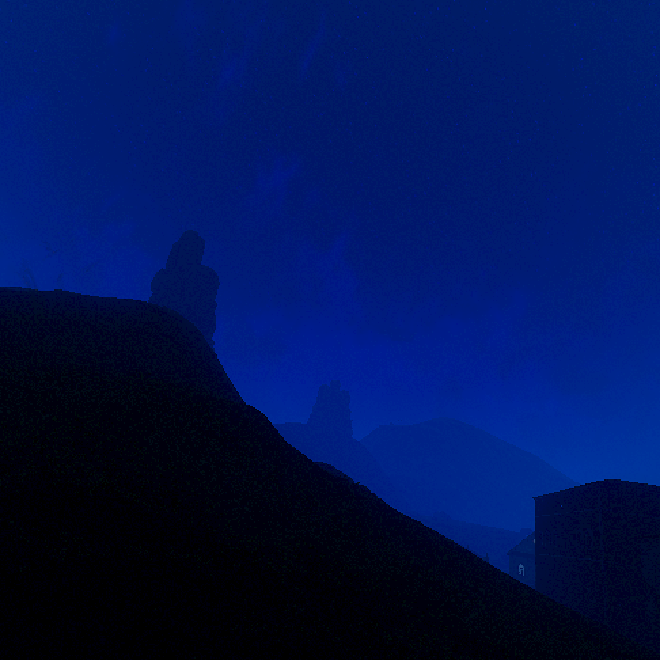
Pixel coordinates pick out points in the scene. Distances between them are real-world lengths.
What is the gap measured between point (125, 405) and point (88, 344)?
1358 cm

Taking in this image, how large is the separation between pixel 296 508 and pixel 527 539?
71.7m

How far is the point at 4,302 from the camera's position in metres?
35.6

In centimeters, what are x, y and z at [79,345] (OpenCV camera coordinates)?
(-1869, 120, 3151)

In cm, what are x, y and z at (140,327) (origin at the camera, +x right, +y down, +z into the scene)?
(-1708, -13, 3836)

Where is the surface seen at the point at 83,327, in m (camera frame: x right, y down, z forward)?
(-19.63, -0.12, 33.73)

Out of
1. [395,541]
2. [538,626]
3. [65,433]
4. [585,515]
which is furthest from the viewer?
[585,515]

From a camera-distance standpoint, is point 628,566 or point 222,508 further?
point 628,566

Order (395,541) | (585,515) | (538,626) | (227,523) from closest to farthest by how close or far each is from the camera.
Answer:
(227,523), (538,626), (395,541), (585,515)

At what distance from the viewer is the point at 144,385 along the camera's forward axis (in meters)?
24.7

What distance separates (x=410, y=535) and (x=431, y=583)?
19.9 feet

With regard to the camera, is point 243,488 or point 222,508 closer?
point 222,508

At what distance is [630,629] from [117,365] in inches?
1712

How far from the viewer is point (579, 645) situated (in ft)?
64.3

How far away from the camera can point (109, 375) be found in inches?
996

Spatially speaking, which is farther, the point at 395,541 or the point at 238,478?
the point at 395,541

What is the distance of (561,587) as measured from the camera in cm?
4151

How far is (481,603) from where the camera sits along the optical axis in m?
22.1

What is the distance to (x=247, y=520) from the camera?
73.4 ft

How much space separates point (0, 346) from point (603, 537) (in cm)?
4605

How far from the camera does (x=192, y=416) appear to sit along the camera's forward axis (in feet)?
80.1

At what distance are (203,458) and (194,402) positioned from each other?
14.3 feet

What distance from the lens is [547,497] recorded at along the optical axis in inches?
1875
